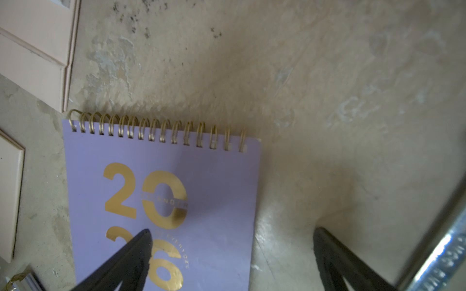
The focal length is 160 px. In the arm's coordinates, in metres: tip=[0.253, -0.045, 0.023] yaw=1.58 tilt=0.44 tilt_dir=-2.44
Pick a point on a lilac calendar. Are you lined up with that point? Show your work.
Lilac calendar: pixel (170, 180)
Where the gripper would land: (237, 227)
Offset right in the picture ~ -0.046 m
Offset up in the picture ~ 0.025 m
Picture right, in the arm's axes = (cos(yaw), sin(yaw)) = (cos(1.58), sin(1.58)) = (-0.009, 1.000)
Picture up, in the arm's axes = (-sin(yaw), cos(yaw)) = (-1.000, -0.009)
Move = offset right * picture right + offset up * picture up = -0.046 * (-0.009, 1.000) + 0.025 * (-1.000, -0.009) = (-0.025, -0.046) m
Target = tip + move = (0.253, -0.045) + (-0.025, -0.046) = (0.228, -0.091) m
Distance to move = sqrt((-0.025)**2 + (-0.046)**2) = 0.052 m
Lined up (within 0.02 m)? 0.052 >= 0.02, so no
